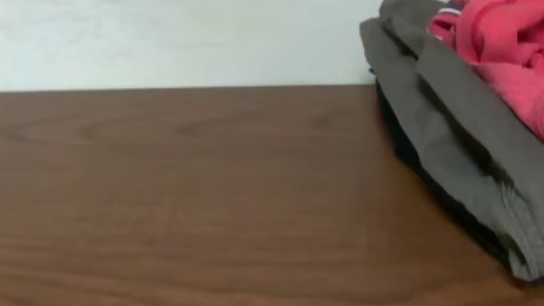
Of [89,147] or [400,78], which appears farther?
[89,147]

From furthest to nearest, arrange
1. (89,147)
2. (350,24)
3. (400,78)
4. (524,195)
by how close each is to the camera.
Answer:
1. (350,24)
2. (89,147)
3. (400,78)
4. (524,195)

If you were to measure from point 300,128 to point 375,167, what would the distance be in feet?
0.320

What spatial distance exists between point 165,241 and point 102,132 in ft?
0.669

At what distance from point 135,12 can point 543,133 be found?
43.5cm

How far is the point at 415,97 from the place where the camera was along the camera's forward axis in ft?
1.315

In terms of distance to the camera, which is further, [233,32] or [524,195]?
[233,32]

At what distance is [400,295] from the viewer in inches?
13.31

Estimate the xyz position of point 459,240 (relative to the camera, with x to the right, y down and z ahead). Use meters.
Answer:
(0.131, 0.061, 0.380)

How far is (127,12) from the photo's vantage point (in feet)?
1.943

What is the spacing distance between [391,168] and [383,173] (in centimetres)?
1.0

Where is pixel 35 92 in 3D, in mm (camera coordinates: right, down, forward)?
(-290, -74, 650)

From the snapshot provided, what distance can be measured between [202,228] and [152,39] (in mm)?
286

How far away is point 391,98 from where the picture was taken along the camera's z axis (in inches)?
16.36

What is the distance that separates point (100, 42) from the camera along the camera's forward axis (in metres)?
0.612

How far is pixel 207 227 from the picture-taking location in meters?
0.406

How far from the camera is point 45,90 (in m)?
0.649

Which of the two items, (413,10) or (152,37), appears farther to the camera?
(152,37)

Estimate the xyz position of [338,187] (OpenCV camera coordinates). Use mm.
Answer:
(54, 28, 446)

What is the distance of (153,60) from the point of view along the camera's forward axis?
61.9 cm

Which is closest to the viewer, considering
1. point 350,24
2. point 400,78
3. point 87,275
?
point 87,275

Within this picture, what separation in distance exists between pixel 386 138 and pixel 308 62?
0.479ft

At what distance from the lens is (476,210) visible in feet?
1.074
